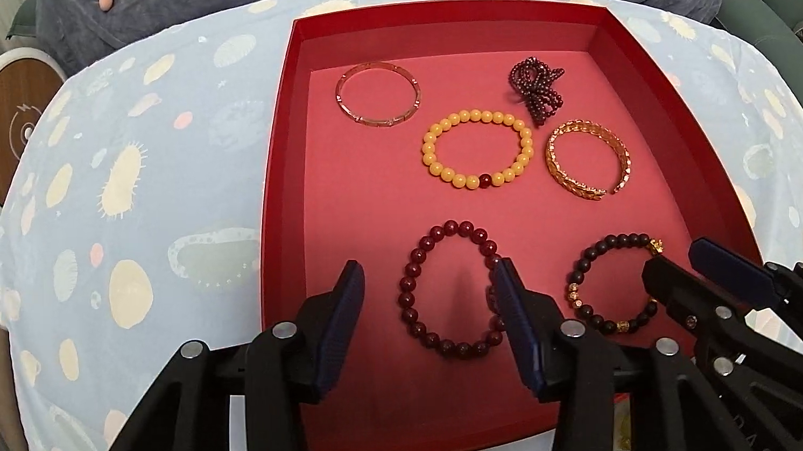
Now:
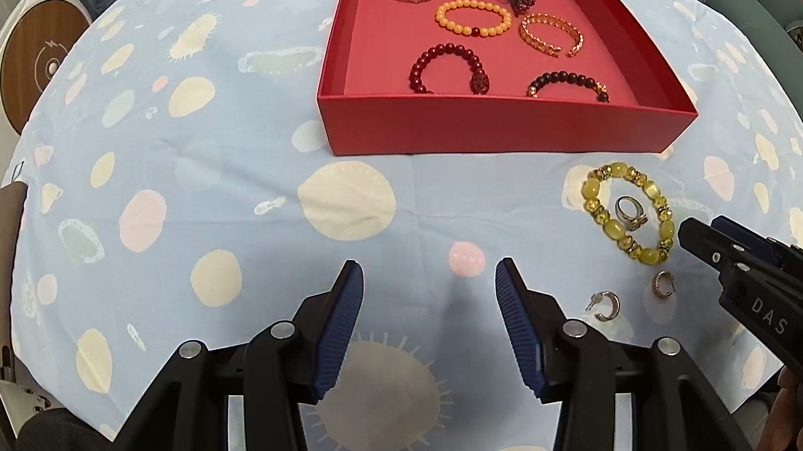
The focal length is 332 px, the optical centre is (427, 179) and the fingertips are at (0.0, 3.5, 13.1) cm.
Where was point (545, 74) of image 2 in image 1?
[588, 249]
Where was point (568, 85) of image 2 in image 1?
[617, 253]
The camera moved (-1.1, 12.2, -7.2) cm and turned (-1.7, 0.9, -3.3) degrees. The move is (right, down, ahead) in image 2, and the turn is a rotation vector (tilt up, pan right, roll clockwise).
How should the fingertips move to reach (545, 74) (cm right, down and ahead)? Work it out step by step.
In image 1: (588, 249)
Lens distortion: too large to triangulate
Estimated depth: about 23.0 cm
Right of the camera: about 8.9 cm
Down from the camera: about -7.9 cm
From the fingertips = (right, down, depth) - fingertips = (8.9, -7.9, 23.0) - (0.0, 3.5, 13.1) = (8.9, -11.4, 9.9) cm
Would closing now pinch that exact spot? no
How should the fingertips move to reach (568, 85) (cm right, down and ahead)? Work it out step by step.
In image 1: (617, 253)
Lens distortion: too large to triangulate
Estimated depth: about 23.5 cm
Right of the camera: about 11.0 cm
Down from the camera: about -7.4 cm
From the fingertips = (right, down, depth) - fingertips = (11.0, -7.4, 23.5) - (0.0, 3.5, 13.1) = (11.0, -10.9, 10.4) cm
Would closing now pinch that exact spot? no
